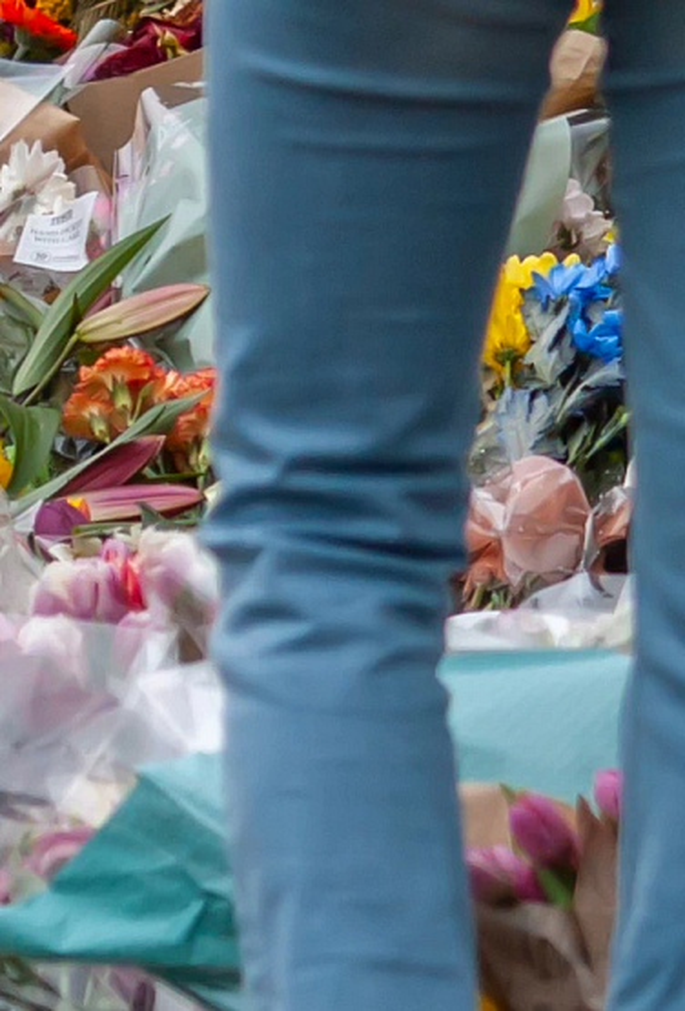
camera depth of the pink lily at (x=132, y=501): 1.68 metres.
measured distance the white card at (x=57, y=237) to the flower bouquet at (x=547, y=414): 0.52 metres.
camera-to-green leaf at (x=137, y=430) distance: 1.73 metres.
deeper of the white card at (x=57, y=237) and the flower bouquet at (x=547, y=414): The white card.
